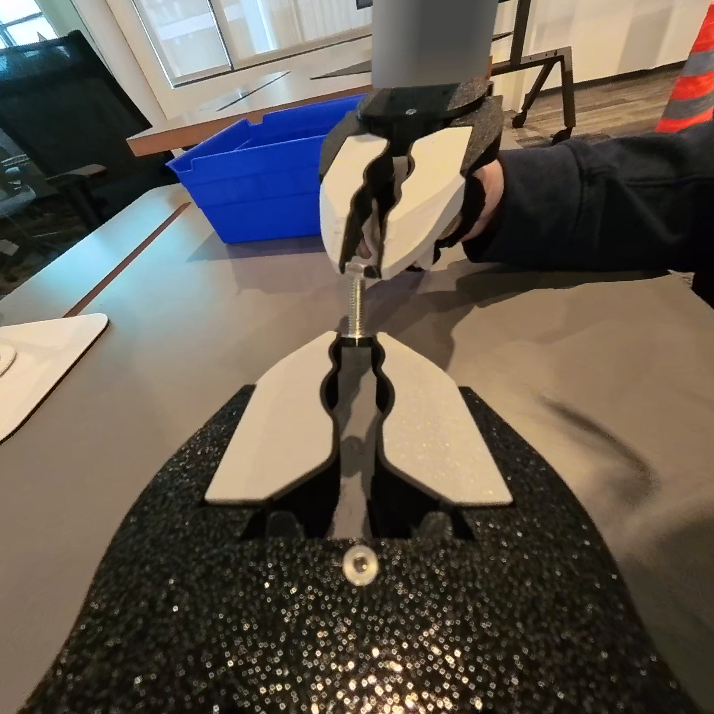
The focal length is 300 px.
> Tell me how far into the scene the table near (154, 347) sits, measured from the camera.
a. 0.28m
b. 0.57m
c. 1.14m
a
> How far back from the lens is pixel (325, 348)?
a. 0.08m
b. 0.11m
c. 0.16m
b
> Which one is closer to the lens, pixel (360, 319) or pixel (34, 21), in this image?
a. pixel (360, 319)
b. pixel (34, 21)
a
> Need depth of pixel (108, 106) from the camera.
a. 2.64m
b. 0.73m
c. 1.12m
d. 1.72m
c
